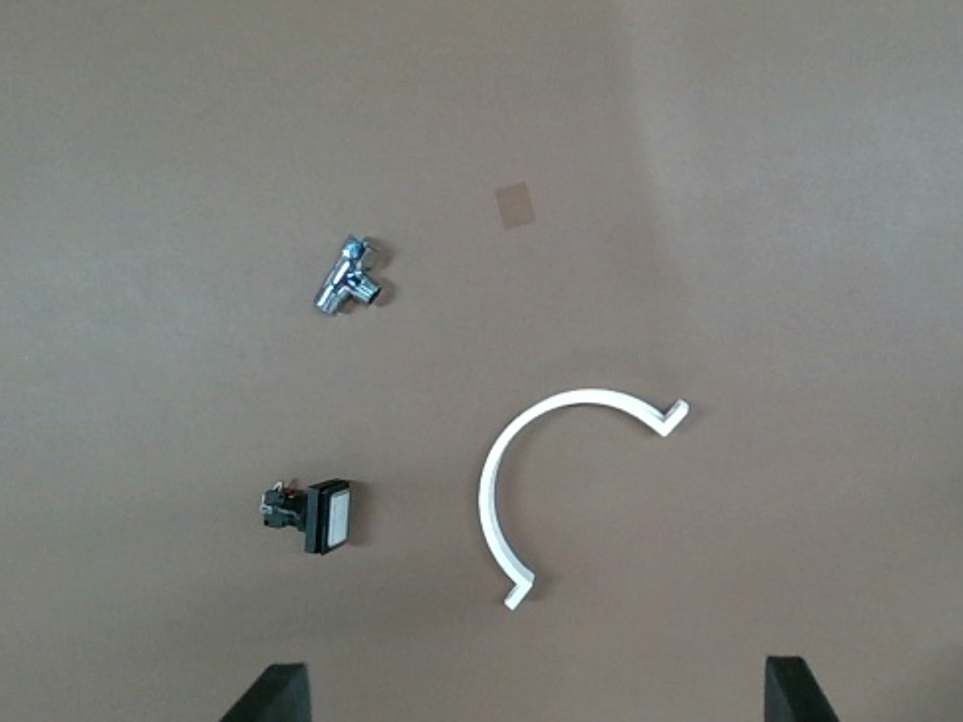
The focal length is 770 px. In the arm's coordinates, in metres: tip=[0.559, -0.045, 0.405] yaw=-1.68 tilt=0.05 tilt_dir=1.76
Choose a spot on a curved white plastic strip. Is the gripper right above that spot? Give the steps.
Curved white plastic strip: at (576, 397)
Spot straight below the gripper: (601, 412)
Error right in the picture ≈ -0.017 m
Error up in the picture ≈ 0.012 m
Picture right, in the arm's axes = (cos(yaw), sin(yaw)) = (cos(-1.68), sin(-1.68)) = (-0.109, -0.994)
Picture up, in the arm's axes = (-sin(yaw), cos(yaw)) = (0.994, -0.109)
Move = error right * picture right + error up * picture up = -0.017 * (-0.109, -0.994) + 0.012 * (0.994, -0.109) = (0.014, 0.016) m
Target = tip + move = (0.559, -0.045) + (0.014, 0.016) = (0.573, -0.029) m
Distance to move = sqrt(0.014^2 + 0.016^2) = 0.021 m
Lined up (within 0.02 m)? 0.021 >= 0.02, so no
